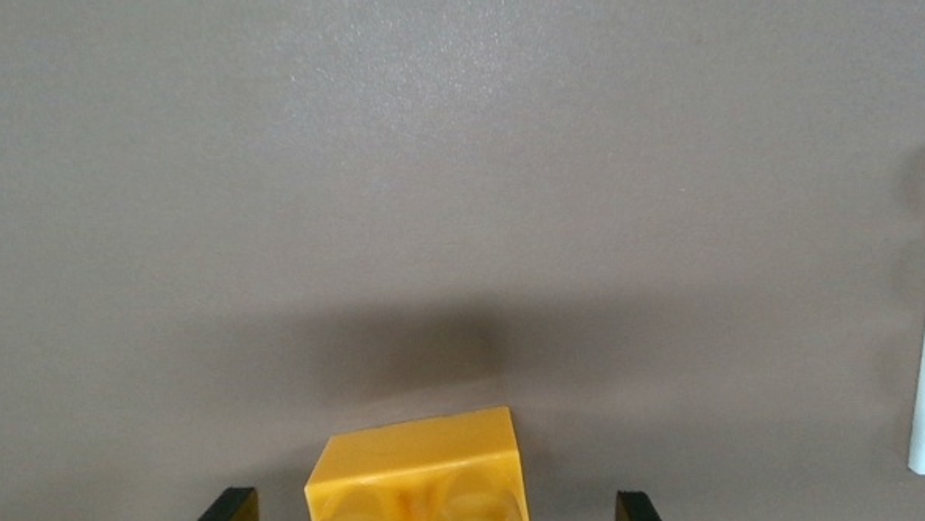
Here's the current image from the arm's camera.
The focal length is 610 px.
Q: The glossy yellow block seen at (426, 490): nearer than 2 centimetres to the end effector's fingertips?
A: yes
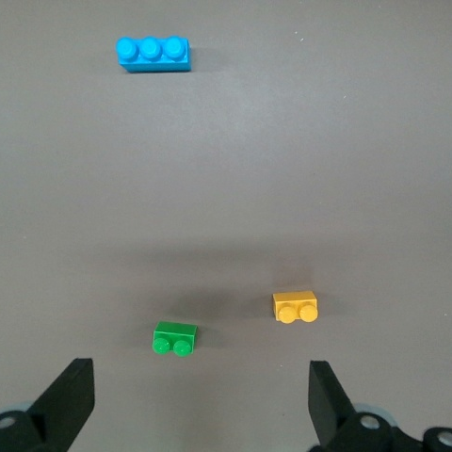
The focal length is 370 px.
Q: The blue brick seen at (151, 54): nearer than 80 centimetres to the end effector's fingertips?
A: yes
